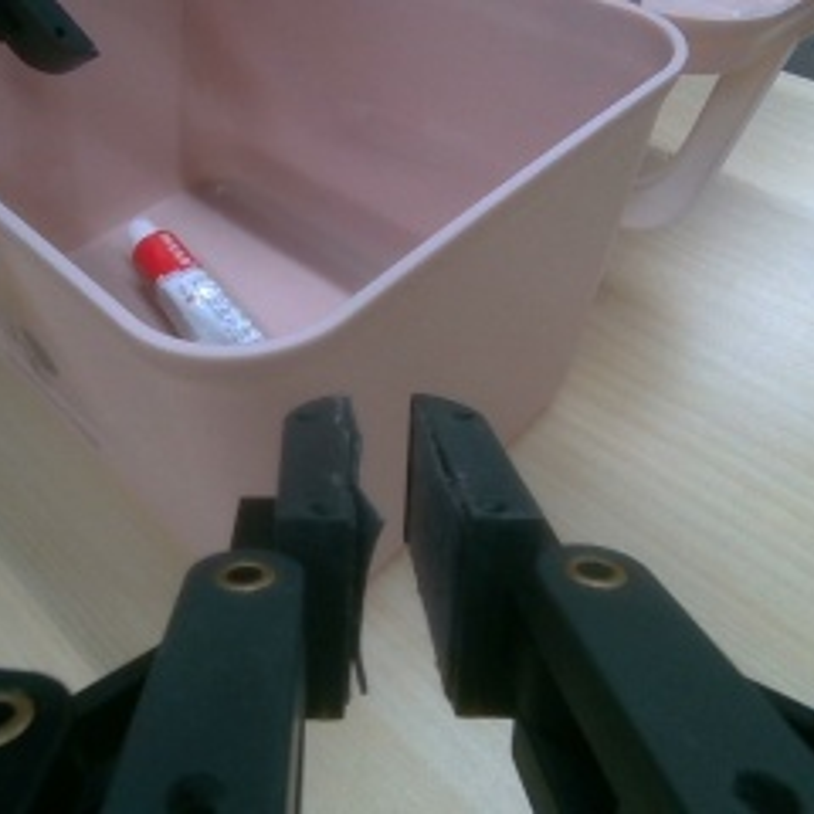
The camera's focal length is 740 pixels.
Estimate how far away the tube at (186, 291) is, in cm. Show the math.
Real span ~ 2.2 cm
Edge pixels: (165, 310), (206, 274)
Span in the image = sqrt((206 - 165)**2 + (310 - 274)**2) = 55 px
Depth = focal length * real span / span in the image = 740 * 2.2 / 55 = 29.6 cm
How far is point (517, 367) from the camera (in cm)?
20.7
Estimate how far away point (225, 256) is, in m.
0.33
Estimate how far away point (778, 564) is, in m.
0.23
